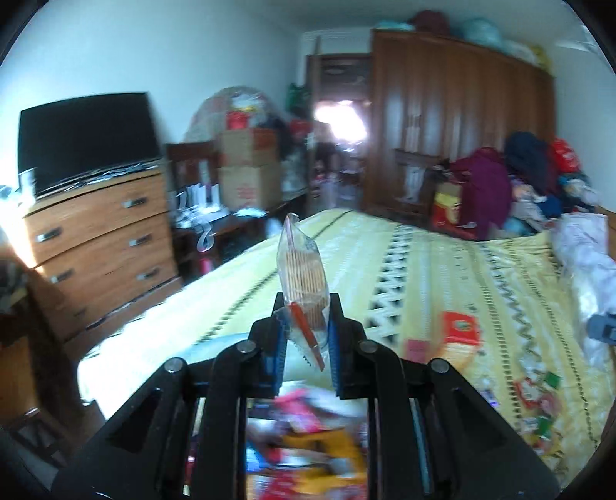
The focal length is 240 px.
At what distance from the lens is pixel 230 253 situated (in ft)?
4.61

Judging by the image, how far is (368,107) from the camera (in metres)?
1.82

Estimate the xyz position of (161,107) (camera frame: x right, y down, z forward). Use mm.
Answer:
(-894, -867, 1100)

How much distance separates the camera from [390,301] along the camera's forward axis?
0.62 metres

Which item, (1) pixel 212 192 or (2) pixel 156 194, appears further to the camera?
(1) pixel 212 192

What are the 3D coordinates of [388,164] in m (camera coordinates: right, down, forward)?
(0.745, -0.717, 1.917)

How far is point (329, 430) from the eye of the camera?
215 mm

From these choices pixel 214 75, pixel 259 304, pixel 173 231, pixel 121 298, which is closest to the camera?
pixel 259 304

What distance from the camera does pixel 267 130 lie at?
1.58 metres

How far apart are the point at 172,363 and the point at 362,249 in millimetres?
883

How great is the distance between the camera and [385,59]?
1.55 meters

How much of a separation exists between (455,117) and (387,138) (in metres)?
0.68

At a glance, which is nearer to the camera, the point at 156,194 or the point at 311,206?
the point at 156,194

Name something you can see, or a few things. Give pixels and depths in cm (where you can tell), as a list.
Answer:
- clear cracker packet [302, 277]
- yellow patterned bed [424, 269]: 80.6 cm

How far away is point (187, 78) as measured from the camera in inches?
46.54

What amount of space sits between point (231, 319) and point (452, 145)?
2.08 metres

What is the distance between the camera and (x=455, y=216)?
145.9cm

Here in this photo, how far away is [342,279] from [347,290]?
0.06 metres
